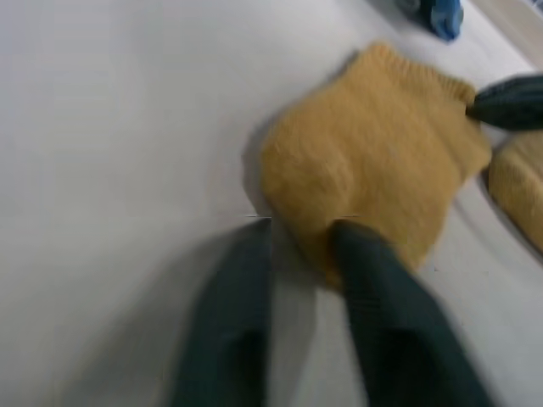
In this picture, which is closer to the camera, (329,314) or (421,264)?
(329,314)

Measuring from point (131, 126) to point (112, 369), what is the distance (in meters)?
0.069

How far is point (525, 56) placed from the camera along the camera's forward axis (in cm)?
35.9

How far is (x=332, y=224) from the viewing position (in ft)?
0.333

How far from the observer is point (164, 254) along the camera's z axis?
0.090m

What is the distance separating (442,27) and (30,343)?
312 millimetres

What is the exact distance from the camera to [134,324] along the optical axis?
0.080m

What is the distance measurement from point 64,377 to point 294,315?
58mm

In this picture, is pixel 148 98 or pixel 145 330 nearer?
pixel 145 330

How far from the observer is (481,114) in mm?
178

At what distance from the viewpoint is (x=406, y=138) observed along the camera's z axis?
144 millimetres

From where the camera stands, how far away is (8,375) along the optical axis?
6.8cm

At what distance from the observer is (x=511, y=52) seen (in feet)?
1.134

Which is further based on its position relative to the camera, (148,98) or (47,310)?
(148,98)

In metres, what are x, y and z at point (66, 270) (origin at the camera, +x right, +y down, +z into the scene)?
(-0.050, 0.016, 0.080)

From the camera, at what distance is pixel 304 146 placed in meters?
0.111

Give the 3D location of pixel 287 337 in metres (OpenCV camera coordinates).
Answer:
(0.003, 0.037, 0.093)

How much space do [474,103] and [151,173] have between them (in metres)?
0.172

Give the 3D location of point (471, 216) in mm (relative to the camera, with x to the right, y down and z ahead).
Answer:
(101, 6, 172)

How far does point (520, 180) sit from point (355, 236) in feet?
0.504

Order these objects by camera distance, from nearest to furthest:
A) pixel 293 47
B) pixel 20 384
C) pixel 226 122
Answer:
1. pixel 20 384
2. pixel 226 122
3. pixel 293 47

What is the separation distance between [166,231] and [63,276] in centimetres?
2.7

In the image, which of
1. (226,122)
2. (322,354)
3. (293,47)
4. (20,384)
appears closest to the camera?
(20,384)
